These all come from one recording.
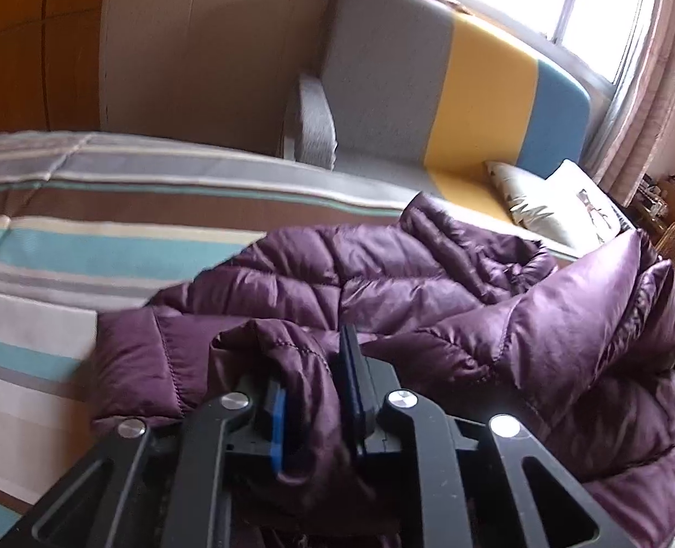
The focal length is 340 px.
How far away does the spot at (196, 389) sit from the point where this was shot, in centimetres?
11.7
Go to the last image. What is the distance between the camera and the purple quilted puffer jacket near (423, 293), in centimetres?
20.8
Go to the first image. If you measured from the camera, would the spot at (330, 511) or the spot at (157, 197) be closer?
spot at (330, 511)
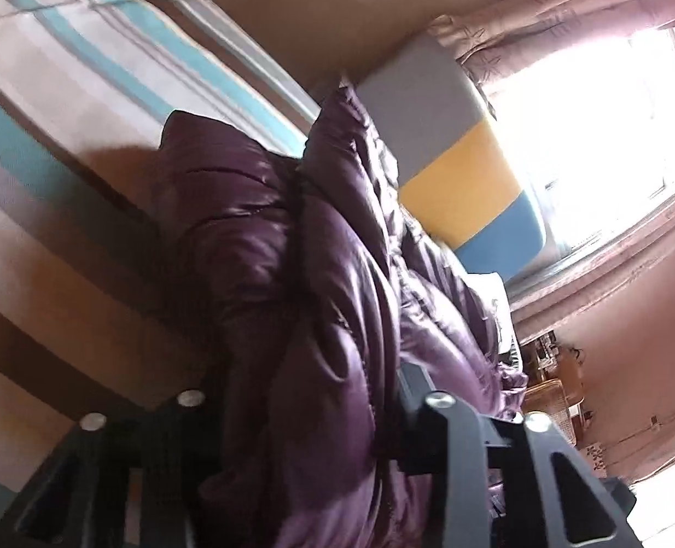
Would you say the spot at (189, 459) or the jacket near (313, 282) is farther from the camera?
jacket near (313, 282)
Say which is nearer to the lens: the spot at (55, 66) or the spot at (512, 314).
spot at (55, 66)
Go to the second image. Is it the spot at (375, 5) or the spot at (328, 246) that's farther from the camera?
spot at (375, 5)
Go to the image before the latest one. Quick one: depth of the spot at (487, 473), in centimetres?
6.2
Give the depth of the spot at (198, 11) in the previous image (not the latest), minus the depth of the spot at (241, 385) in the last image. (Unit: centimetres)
77.1
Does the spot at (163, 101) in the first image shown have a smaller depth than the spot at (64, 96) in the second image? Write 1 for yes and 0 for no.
0
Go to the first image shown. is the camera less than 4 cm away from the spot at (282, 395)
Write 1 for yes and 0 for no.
0
